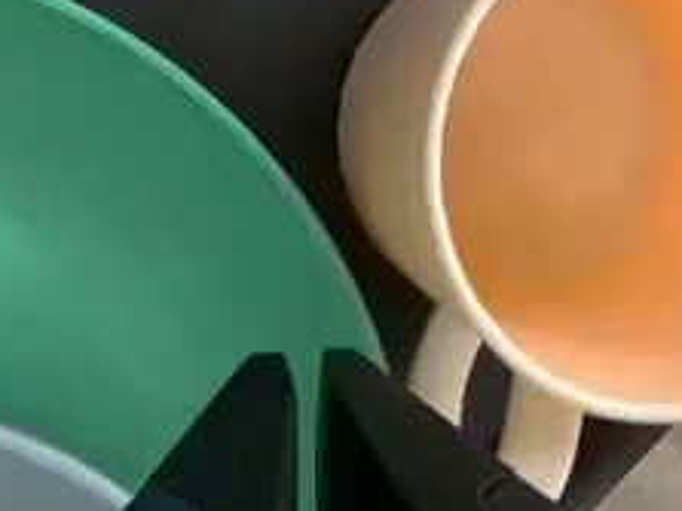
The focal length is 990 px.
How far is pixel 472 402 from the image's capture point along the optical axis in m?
0.261

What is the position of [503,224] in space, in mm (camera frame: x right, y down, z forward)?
(39, -8, 254)

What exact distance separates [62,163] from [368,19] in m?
0.082

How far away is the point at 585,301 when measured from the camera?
0.802ft

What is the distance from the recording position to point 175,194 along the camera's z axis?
0.216 m

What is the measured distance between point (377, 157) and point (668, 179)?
0.272ft

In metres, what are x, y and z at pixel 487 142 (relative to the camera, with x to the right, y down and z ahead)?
(0.035, -0.028, 0.250)

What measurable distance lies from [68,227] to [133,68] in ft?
0.143

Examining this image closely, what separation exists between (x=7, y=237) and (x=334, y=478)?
163 millimetres

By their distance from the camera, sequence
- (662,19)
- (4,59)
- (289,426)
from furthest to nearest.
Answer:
(662,19) > (4,59) > (289,426)

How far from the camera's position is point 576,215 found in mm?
255

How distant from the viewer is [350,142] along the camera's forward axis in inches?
9.12

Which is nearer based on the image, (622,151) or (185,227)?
(185,227)

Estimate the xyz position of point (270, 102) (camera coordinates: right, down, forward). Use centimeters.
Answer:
(-1.8, -3.7, 24.0)

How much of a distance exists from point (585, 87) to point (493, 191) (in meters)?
0.033

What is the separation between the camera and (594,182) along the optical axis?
0.255 metres

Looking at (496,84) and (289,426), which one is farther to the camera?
(496,84)

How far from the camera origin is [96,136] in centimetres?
21.5

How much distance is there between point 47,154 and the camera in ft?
0.718

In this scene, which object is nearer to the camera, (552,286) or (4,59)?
(4,59)

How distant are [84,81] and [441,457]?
155mm

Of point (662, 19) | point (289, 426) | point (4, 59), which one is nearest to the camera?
point (289, 426)

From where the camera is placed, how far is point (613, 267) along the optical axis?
0.818 feet
